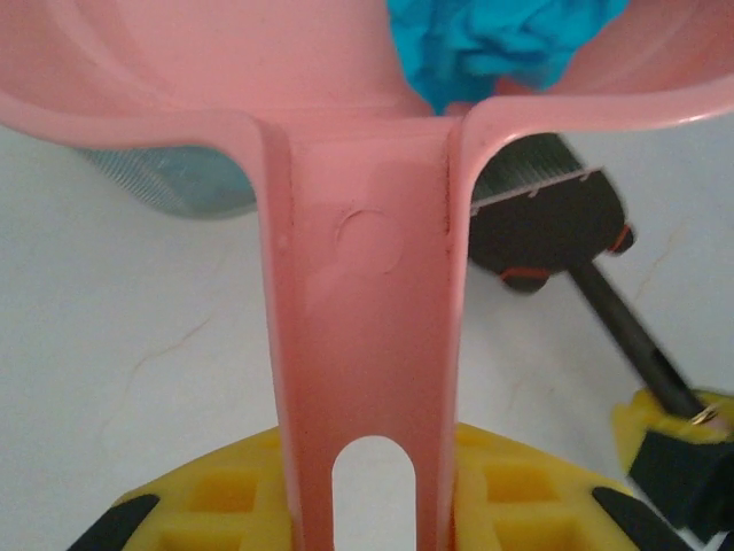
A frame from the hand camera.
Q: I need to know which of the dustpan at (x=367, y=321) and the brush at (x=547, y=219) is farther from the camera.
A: brush
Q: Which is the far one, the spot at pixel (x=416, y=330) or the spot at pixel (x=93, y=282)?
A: spot at pixel (x=93, y=282)
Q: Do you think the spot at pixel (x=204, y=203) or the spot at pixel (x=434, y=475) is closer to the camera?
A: spot at pixel (x=434, y=475)
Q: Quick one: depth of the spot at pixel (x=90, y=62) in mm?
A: 86
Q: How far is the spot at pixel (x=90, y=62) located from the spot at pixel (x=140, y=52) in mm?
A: 9
